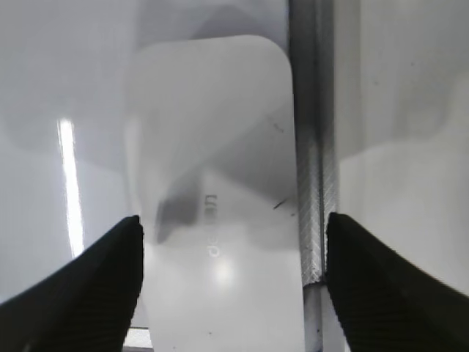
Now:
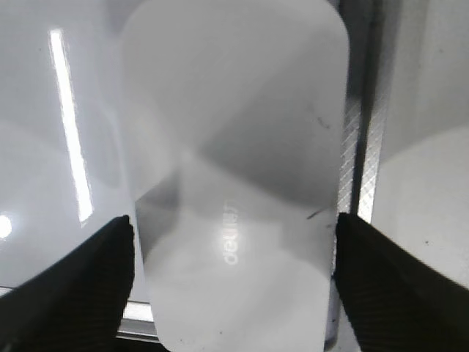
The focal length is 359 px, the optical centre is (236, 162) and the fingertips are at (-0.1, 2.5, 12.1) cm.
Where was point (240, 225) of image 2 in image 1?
[219, 219]
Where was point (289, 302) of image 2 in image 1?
[267, 293]
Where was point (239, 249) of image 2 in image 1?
[220, 244]
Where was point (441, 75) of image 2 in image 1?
[378, 95]
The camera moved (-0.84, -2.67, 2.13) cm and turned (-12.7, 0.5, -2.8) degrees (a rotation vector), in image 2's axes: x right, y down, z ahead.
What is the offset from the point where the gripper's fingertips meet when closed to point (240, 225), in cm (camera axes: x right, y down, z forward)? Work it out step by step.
Same point in image 1: (219, 219)
Lens distortion: small
Corrected for the turn = (219, 219) rotated by (12.7, -0.5, 2.8) degrees = (215, 138)
Disparity in y = 138 − 225 = -87 px
Pixels from centre = 138 − 162 = -24 px
Depth = (focal length × move down − pixels from centre × move ahead) / disparity = (359 × (-2.67) − (-24) × 2.13) / (-87) = (-958.53 − (-51.12)) / (-87) = -907.41 / (-87) = 10.4 cm
Right of the camera = (x − centre x) × depth / focal length = (240 − 236) × 10.4 / 359 = 0.1 cm
Down from the camera = (y − centre y) × depth / focal length = (225 − 162) × 10.4 / 359 = 1.8 cm
From the fingertips = (right, down, depth) − fingertips = (0.1, 1.8, 10.4) − (-0.1, 2.5, 12.1) = (0.2, -0.7, -1.7) cm
Between the fingers? maybe
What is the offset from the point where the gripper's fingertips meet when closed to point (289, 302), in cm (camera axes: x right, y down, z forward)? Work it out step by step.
Same point in image 1: (267, 293)
Lens distortion: small
Corrected for the turn = (267, 293) rotated by (12.7, -0.5, 2.8) degrees = (258, 209)
Disparity in y = 209 − 302 = -93 px
Pixels from centre = 209 − 162 = 47 px
Depth = (focal length × move down − pixels from centre × move ahead) / disparity = (359 × (-2.67) − 47 × 2.13) / (-93) = (-958.53 − 100.11) / (-93) = -1058.64 / (-93) = 11.4 cm
Right of the camera = (x − centre x) × depth / focal length = (289 − 236) × 11.4 / 359 = 1.7 cm
Down from the camera = (y − centre y) × depth / focal length = (302 − 162) × 11.4 / 359 = 4.4 cm
From the fingertips = (right, down, depth) − fingertips = (1.7, 4.4, 11.4) − (-0.1, 2.5, 12.1) = (1.8, 1.9, -0.7) cm
Between the fingers? maybe
